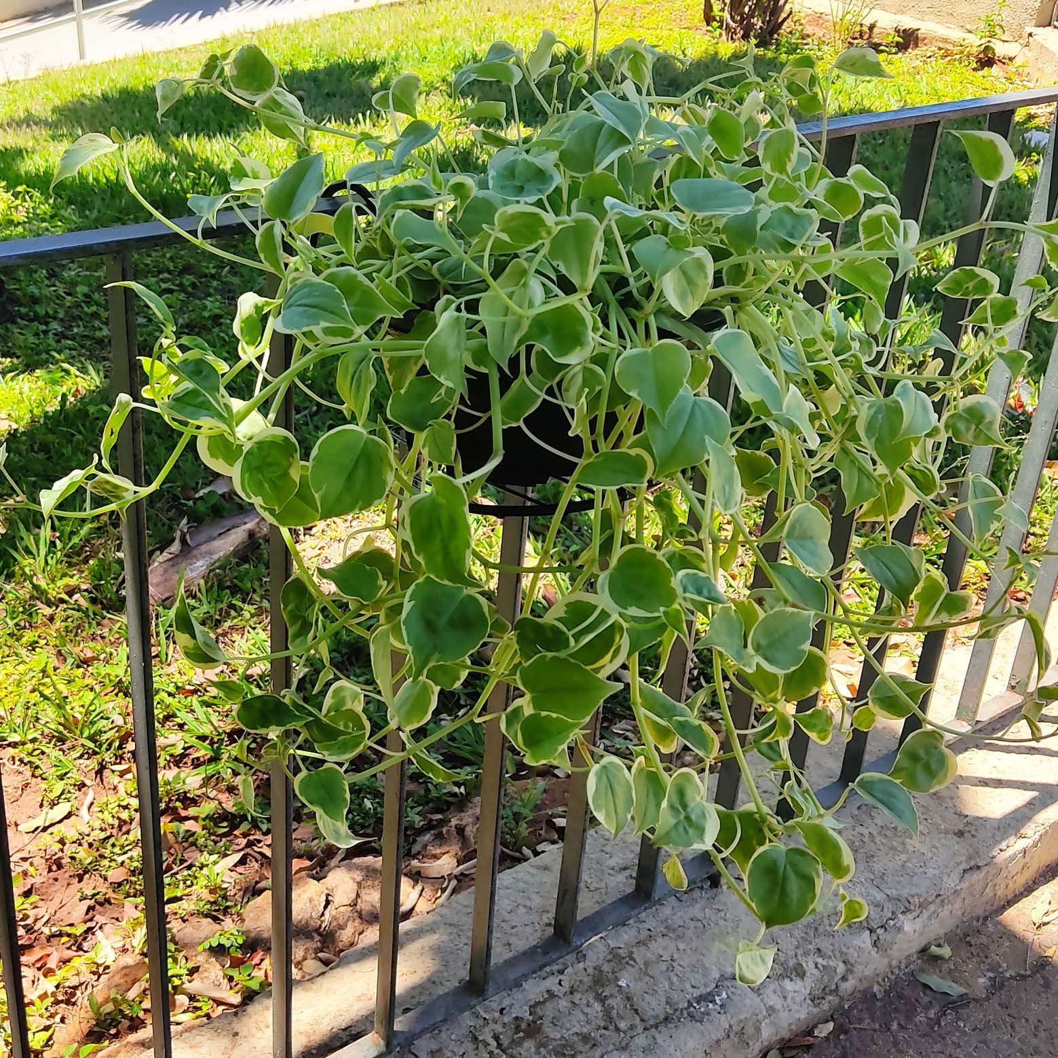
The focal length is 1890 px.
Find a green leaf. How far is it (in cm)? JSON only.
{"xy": [440, 529], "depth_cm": 134.8}
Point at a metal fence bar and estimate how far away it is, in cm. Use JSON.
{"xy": [841, 520], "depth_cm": 215.4}
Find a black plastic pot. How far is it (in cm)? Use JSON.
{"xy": [537, 424], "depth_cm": 148.0}
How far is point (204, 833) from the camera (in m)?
2.57
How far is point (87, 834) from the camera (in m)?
2.54
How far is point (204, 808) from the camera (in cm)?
260.3
